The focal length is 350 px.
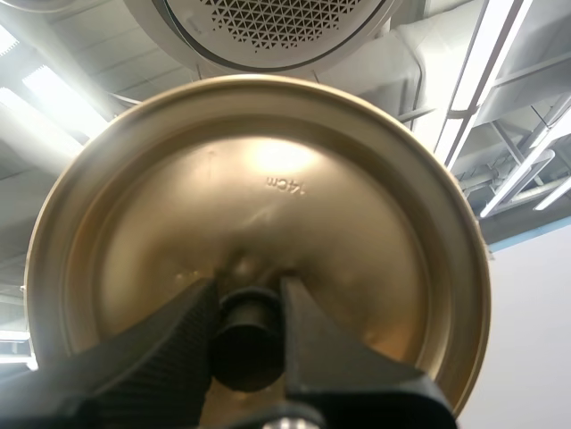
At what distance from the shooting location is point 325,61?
110.9cm

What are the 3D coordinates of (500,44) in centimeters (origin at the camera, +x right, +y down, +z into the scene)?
(77.0, -62.3, 126.4)

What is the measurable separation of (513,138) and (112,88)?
3.076 metres

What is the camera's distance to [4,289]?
292.4cm

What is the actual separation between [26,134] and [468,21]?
90.50 inches

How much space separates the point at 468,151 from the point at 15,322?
437.5 centimetres

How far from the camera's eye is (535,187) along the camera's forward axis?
349.3 cm

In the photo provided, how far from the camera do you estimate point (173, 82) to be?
7.038ft

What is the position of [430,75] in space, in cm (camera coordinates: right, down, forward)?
(75.4, -75.0, 187.4)

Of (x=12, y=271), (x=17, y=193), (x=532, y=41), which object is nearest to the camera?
(x=532, y=41)

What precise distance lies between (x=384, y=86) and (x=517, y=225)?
2.869 m

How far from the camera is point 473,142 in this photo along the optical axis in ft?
9.636

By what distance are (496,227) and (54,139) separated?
4.077 meters

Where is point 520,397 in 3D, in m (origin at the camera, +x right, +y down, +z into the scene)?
(0.283, 0.227, 0.426)

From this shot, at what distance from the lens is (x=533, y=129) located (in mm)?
2862

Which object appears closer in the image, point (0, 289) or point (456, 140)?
point (456, 140)

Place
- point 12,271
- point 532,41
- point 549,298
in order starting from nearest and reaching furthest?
point 549,298, point 532,41, point 12,271

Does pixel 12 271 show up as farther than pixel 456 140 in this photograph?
Yes

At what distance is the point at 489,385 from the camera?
1.432 ft

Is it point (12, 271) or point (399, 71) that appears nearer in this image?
point (399, 71)

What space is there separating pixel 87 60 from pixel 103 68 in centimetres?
8.5

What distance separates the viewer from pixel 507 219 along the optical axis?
3.824 meters

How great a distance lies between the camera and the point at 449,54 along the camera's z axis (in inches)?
72.05
